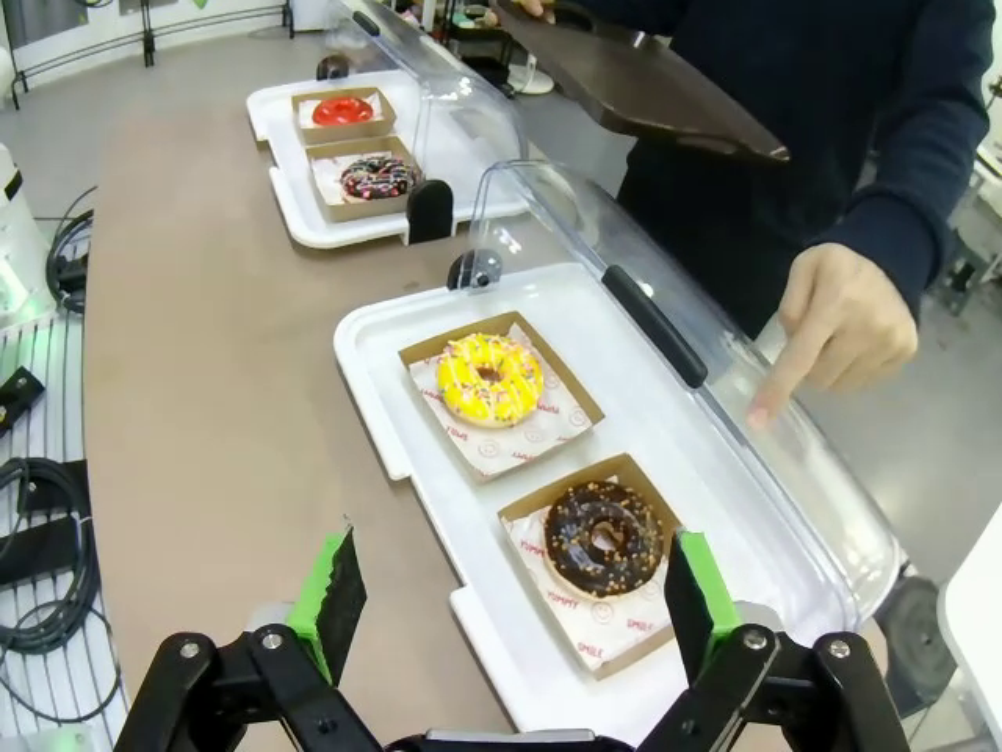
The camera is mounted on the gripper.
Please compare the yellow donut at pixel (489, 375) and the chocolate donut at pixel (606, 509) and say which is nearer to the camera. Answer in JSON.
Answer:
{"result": "chocolate donut"}
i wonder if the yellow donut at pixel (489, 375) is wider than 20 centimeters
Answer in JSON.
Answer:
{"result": false}
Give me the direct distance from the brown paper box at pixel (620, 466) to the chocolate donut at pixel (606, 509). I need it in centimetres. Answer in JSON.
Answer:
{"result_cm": 5.5}
